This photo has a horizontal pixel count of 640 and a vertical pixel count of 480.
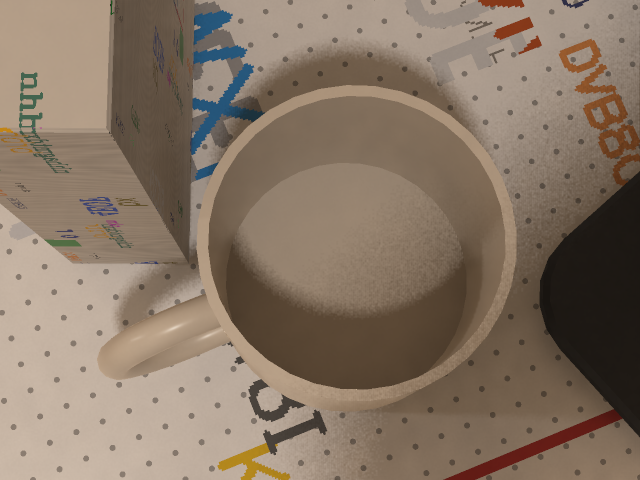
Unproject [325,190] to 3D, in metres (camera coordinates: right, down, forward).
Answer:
(0.002, -0.016, 0.429)

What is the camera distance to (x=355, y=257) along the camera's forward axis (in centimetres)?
42.6

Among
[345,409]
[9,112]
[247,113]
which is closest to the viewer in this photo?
[9,112]

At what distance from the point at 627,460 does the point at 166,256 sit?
6.33 inches

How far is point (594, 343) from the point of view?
416 millimetres

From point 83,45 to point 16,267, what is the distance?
0.187m

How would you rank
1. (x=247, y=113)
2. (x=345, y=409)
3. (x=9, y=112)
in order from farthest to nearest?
(x=247, y=113), (x=345, y=409), (x=9, y=112)

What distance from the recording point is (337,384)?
41.9 centimetres

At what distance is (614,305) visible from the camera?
0.418 metres

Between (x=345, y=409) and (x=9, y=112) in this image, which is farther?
(x=345, y=409)

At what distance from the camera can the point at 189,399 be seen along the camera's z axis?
422 millimetres

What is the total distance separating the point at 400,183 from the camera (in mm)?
430

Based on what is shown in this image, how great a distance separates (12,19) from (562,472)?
24.4cm

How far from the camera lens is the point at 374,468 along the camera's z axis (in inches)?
16.50

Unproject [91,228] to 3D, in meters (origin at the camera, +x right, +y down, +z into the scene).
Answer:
(-0.063, -0.003, 0.361)

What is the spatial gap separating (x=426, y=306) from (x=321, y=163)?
5.8 centimetres

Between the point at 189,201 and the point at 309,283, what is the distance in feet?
0.156

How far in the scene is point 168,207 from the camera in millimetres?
361

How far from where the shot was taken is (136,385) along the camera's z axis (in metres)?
0.422

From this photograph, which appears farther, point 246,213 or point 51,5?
point 246,213

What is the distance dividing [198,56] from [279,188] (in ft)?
0.176

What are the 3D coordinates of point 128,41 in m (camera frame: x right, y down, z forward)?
(-0.040, -0.042, 0.277)
